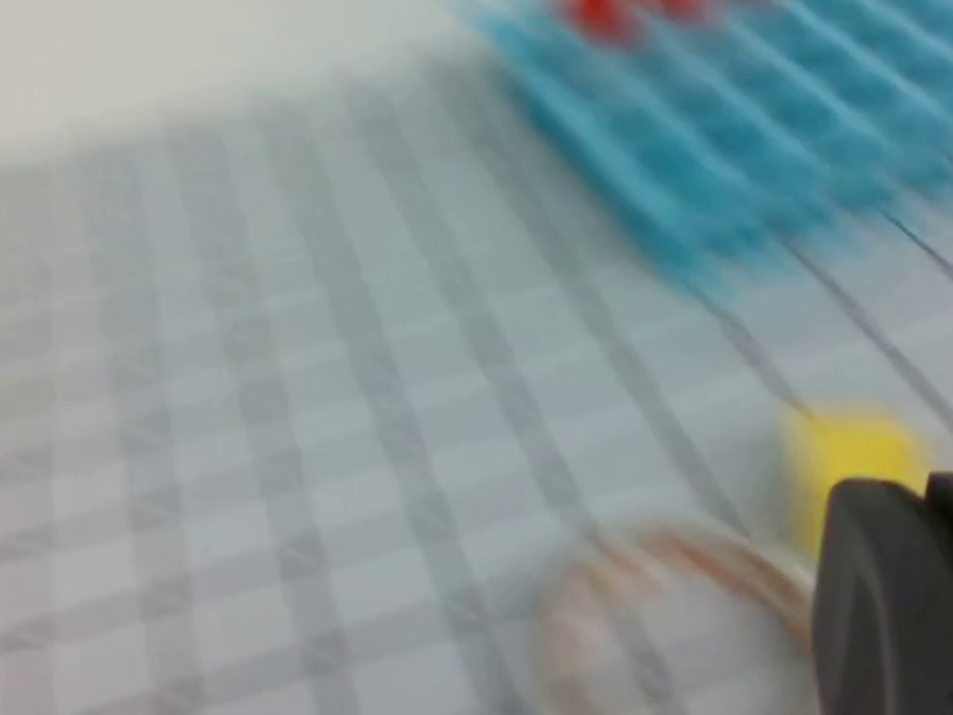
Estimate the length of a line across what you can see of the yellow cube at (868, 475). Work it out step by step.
Actual size ~ 4.0 cm
Endpoints: (793, 485), (928, 468)
Apparent size = sqrt((928 - 793)**2 + (485 - 468)**2) = 136 px
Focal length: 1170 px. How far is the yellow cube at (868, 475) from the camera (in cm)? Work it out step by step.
Distance from the camera = focal length * actual size / apparent size = 1170 * 4.0 / 136 = 34.4 cm
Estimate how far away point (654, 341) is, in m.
0.468
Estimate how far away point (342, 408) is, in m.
0.455
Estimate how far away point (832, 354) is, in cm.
45.2
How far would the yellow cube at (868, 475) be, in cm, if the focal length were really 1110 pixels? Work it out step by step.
Distance from the camera = focal length * actual size / apparent size = 1110 * 4.0 / 136 = 32.6 cm
